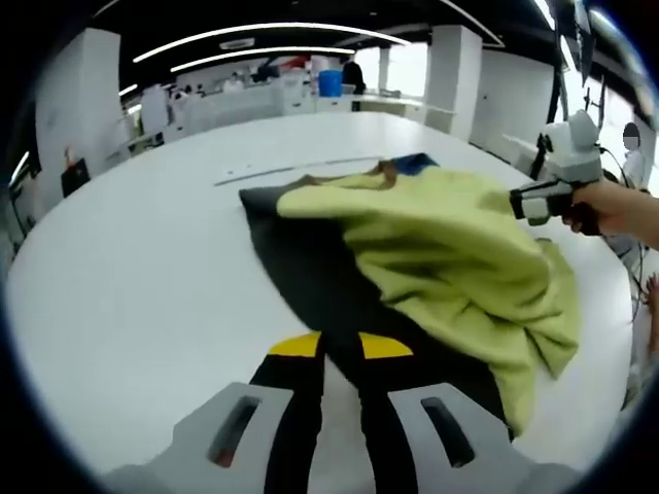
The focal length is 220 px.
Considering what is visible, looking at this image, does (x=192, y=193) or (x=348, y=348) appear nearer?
(x=348, y=348)

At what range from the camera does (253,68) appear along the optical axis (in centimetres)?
397.6

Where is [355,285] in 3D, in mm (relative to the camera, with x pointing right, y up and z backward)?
(12, -29, -147)

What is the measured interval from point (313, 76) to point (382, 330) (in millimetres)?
5934

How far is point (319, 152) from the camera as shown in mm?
375

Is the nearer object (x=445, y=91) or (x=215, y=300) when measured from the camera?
(x=215, y=300)

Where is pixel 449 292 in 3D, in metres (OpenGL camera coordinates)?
(0.074, -0.033, -0.130)

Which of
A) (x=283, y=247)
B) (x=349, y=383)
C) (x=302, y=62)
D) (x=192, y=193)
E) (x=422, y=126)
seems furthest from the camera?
(x=302, y=62)

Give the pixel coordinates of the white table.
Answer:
[134, 256]

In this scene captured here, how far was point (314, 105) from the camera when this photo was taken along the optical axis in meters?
1.90

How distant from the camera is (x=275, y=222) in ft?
0.62

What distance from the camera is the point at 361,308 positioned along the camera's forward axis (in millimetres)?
134

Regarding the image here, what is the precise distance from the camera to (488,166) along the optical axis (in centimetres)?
42.0

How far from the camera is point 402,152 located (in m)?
0.40

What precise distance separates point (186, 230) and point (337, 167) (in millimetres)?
232

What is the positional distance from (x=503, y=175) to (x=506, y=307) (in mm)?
440

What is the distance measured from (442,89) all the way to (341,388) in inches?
170.84

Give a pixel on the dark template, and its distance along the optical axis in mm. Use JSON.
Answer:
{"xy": [309, 269], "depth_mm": 158}

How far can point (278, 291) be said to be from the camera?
0.15 m
